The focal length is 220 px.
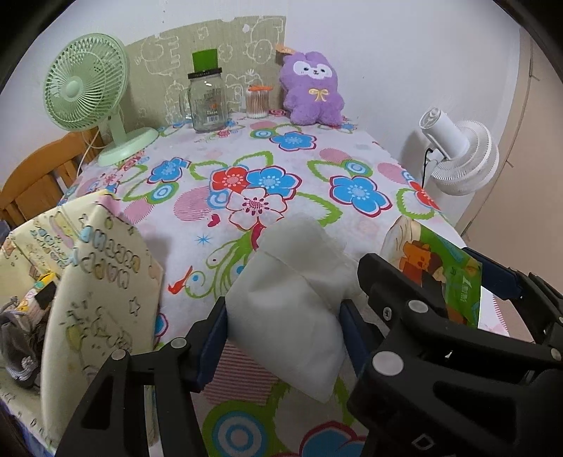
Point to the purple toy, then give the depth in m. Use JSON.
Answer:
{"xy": [313, 90], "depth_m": 0.367}

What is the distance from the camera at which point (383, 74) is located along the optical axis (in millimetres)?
433

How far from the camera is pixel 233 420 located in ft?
0.344

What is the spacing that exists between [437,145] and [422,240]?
0.596 metres

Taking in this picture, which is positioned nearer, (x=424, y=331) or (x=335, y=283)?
(x=424, y=331)

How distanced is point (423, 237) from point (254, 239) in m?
0.145

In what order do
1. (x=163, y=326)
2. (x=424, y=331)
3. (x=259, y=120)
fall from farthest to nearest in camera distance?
1. (x=259, y=120)
2. (x=163, y=326)
3. (x=424, y=331)

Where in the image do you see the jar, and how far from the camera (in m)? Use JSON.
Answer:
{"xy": [207, 102], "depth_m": 0.342}

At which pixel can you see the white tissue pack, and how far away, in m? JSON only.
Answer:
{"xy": [292, 316], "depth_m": 0.099}

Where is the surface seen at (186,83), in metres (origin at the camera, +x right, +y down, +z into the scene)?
(-0.249, -0.416, 0.397)

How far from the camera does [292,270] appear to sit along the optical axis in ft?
0.360

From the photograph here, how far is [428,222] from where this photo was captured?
226 mm

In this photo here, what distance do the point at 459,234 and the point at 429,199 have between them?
1.100 metres

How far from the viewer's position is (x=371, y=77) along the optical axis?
0.444 metres

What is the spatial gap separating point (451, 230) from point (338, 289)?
0.736 feet

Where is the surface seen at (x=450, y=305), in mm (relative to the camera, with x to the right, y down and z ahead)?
(89, 32, 87)

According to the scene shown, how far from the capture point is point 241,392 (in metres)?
0.119

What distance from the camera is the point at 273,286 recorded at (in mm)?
105

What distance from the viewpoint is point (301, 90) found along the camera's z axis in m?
0.370

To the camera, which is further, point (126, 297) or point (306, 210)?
point (306, 210)
